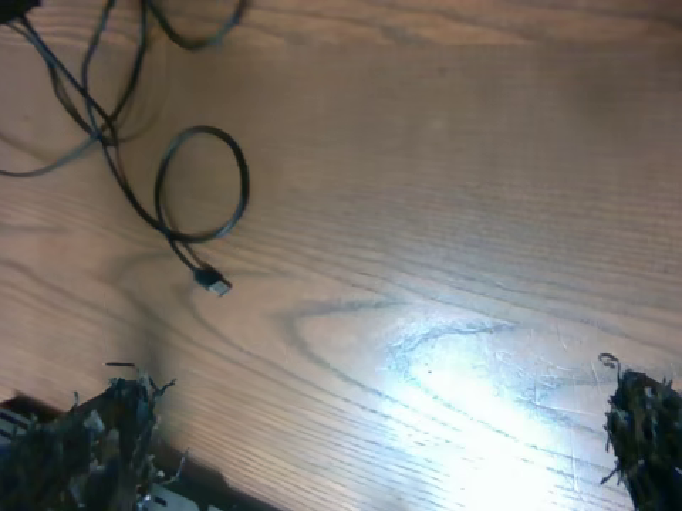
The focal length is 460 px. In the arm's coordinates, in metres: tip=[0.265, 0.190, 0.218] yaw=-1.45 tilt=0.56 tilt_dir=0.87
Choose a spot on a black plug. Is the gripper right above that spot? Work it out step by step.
Black plug: pixel (209, 277)
Going straight down, the gripper lands at: (507, 297)
Error right in the image ≈ -0.249 m
Error up in the image ≈ 0.003 m
Image right, in the arm's axes = (cos(yaw), sin(yaw)) = (cos(-1.45), sin(-1.45)) = (0.121, -0.993)
Image up, in the arm's axes = (-sin(yaw), cos(yaw)) = (0.993, 0.121)
Move = error right · image right + error up · image up = -0.249 · (0.121, -0.993) + 0.003 · (0.993, 0.121) = (-0.027, 0.248) m
Target = tip + move = (0.265, 0.190) + (-0.027, 0.248) = (0.238, 0.438) m
Length of the move = √((-0.027)² + 0.248²) = 0.249 m
Lined up (within 0.02 m)? 0.249 ≥ 0.02, so no
